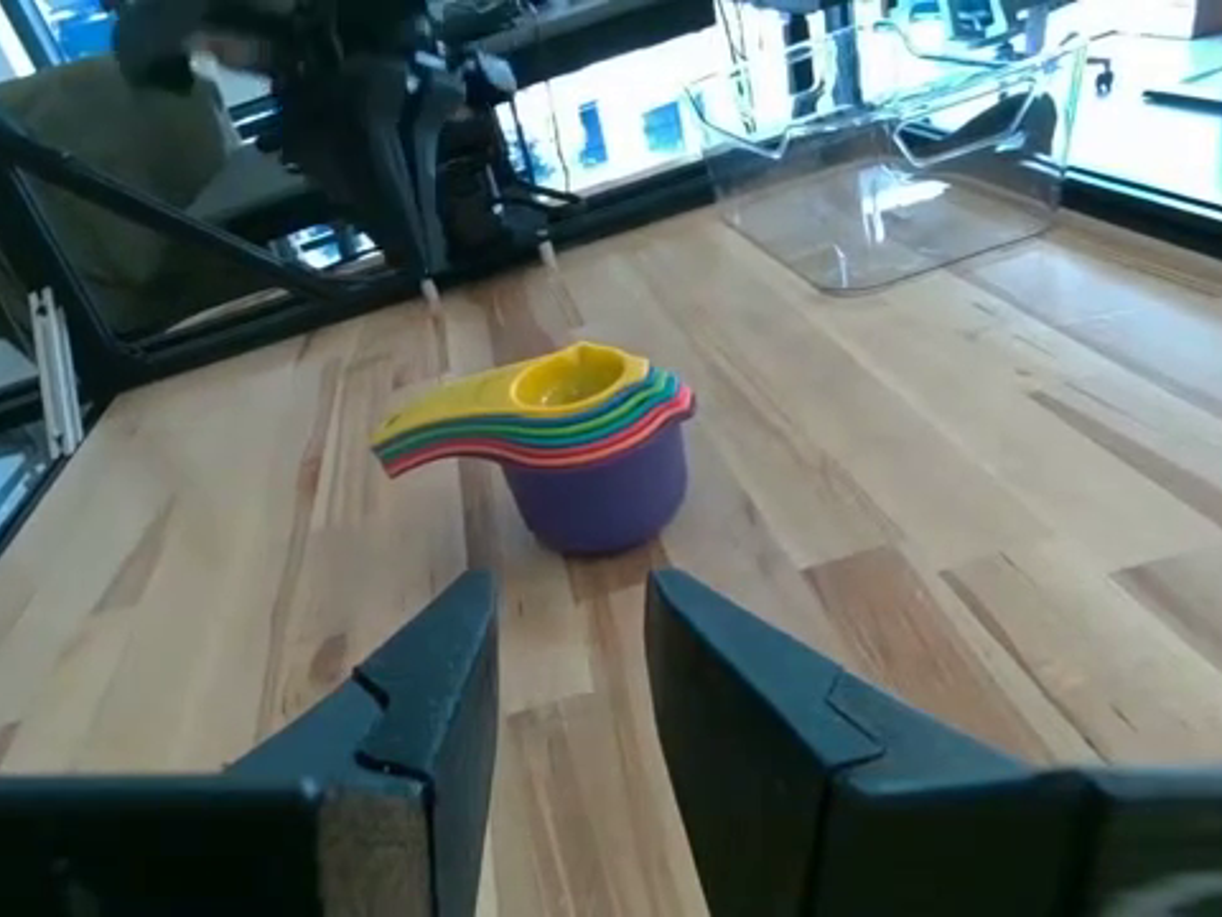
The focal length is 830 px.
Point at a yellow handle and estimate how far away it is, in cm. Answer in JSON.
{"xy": [551, 385], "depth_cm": 36.9}
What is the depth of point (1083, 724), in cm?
23.9
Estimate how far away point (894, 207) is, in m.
0.480
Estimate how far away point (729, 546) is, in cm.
34.7
